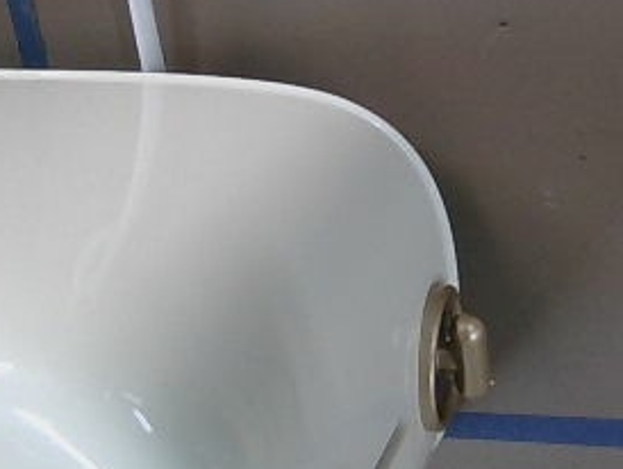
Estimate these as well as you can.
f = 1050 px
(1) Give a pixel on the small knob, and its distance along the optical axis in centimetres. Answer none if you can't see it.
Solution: x=451, y=354, 27.6cm
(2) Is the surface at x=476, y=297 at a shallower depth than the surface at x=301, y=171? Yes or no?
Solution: no
